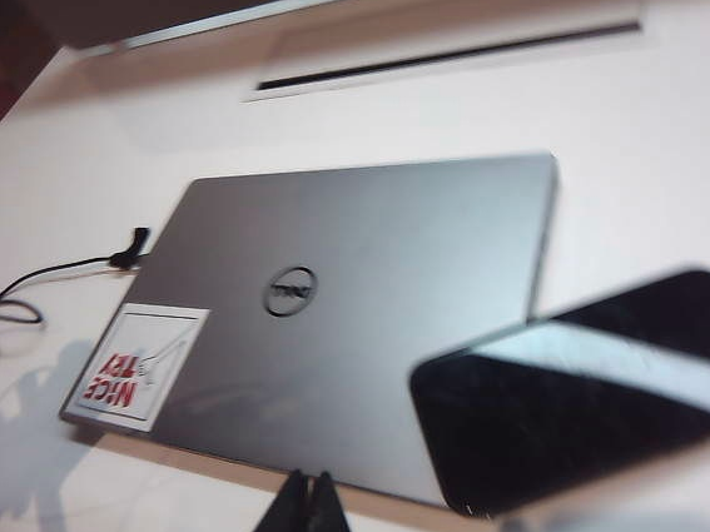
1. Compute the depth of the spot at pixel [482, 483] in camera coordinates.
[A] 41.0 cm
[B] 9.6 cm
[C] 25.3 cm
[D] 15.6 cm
C
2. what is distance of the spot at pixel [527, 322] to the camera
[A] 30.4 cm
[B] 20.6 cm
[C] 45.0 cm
A
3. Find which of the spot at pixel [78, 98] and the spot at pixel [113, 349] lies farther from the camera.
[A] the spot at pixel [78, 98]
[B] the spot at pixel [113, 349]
A
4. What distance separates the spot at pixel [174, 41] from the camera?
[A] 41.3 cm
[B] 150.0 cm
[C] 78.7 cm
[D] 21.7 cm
C
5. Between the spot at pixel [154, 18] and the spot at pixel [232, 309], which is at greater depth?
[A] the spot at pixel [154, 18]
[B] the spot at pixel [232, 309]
A
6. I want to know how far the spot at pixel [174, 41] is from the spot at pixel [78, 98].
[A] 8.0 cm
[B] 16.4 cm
B
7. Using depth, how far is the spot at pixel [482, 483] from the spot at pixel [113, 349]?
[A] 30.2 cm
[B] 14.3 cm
A
